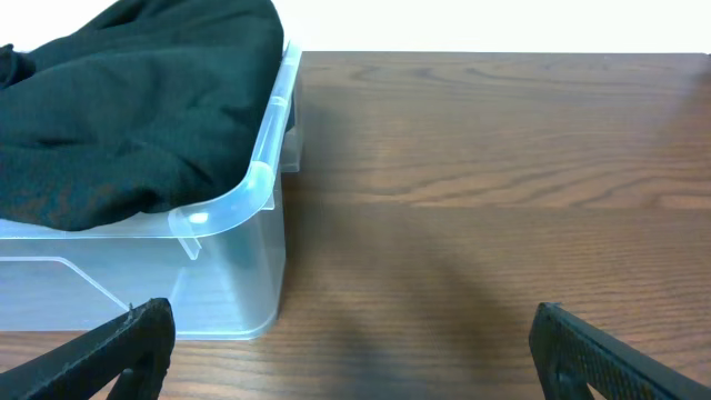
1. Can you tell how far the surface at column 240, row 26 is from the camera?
Approximately 22.3 cm.
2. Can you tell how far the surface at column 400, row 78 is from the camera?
Approximately 49.2 cm.
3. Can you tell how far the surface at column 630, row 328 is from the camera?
Approximately 23.3 cm.
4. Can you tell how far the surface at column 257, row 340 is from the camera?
Approximately 23.0 cm.
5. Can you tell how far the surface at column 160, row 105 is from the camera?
Approximately 18.1 cm.
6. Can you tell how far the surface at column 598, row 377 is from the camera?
Approximately 7.2 cm.
